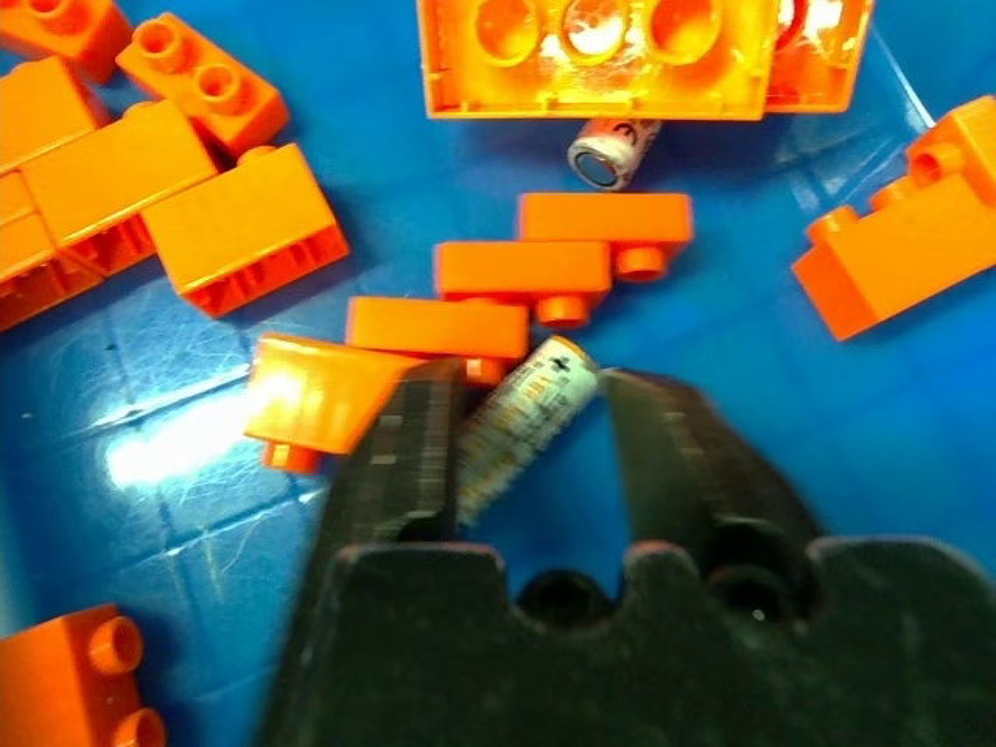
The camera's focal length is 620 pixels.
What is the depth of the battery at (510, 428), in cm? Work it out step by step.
True span ≈ 1.3 cm
Edges: (483, 403), (538, 454)
Span in pixels = √((538 - 483)² + (454 - 403)²) = 75 px
Distance from the camera = focal length · true span / span in pixels = 620 · 1.3 / 75 = 10.7 cm
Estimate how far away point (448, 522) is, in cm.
6.9
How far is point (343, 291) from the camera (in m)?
0.12
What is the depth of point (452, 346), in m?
0.11
